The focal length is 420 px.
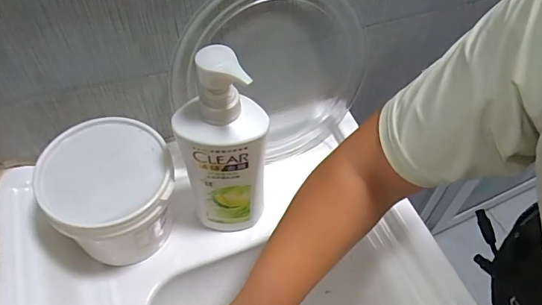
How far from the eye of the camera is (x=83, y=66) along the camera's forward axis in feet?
1.46

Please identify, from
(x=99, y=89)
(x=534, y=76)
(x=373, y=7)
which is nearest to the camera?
(x=534, y=76)

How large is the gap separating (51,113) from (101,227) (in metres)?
0.16

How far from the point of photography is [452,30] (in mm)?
608

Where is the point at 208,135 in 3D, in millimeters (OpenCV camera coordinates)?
(-55, -15, 379)

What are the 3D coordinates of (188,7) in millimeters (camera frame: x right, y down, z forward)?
(-83, -146, 429)

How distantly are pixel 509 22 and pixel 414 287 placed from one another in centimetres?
35.0

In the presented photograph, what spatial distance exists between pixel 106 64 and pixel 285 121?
24.2cm

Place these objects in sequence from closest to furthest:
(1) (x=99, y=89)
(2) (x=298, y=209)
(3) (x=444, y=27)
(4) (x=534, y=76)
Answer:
(4) (x=534, y=76)
(2) (x=298, y=209)
(1) (x=99, y=89)
(3) (x=444, y=27)

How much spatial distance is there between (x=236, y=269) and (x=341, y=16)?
0.34 metres

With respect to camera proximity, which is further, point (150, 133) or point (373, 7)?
point (373, 7)

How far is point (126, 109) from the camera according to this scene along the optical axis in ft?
1.65

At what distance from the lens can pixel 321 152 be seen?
607 millimetres

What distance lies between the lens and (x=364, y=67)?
60.3 centimetres

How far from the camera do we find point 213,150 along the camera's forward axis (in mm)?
385

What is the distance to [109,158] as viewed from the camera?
17.37 inches

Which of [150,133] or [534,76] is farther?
[150,133]

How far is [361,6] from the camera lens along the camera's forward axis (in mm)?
518

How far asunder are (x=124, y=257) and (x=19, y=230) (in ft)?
0.36

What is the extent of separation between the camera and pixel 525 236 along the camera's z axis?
0.42 metres

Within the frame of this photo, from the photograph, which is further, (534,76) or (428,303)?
(428,303)

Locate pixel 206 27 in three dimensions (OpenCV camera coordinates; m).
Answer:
(-0.067, -0.132, 0.450)

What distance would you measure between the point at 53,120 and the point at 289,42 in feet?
0.93
